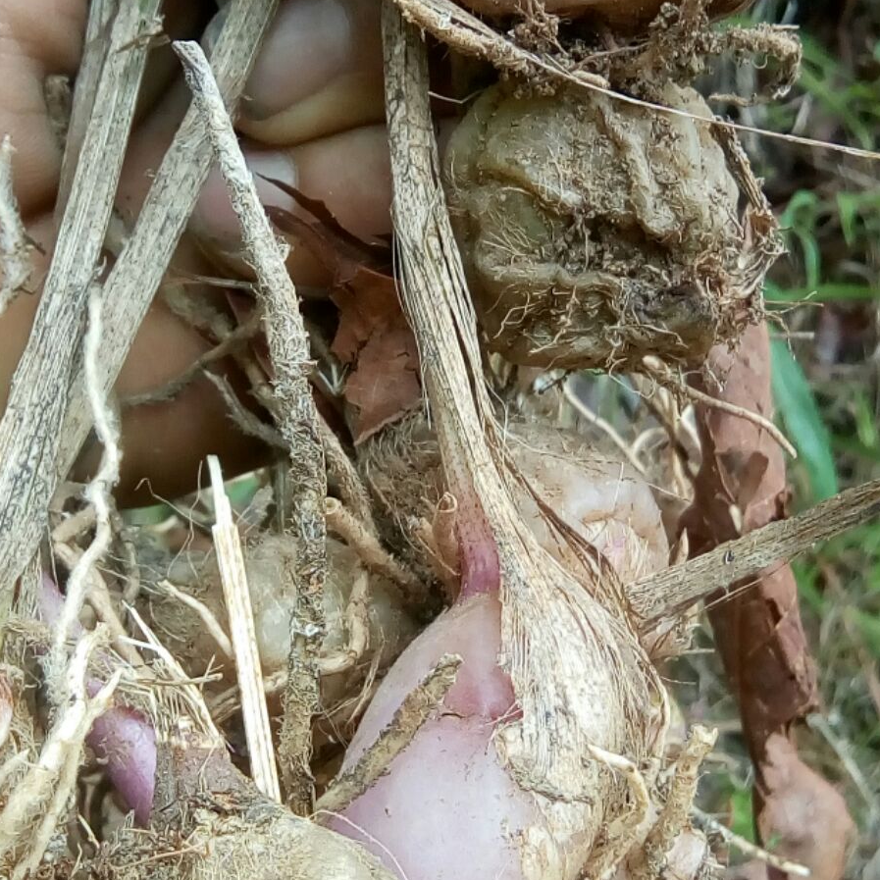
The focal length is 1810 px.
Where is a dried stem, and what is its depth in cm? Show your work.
Position in the image: (290, 422)
Opposite edges: (202, 49), (310, 802)
Apparent span = √((310 - 202)² + (802 - 49)²) = 761 px
Physical span ≈ 8.1 cm
Depth = focal length × physical span / apparent span = 1810 × 8.1 / 761 = 19.3 cm
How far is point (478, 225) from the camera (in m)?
0.21
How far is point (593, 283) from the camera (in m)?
0.20
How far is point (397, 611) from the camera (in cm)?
21.5
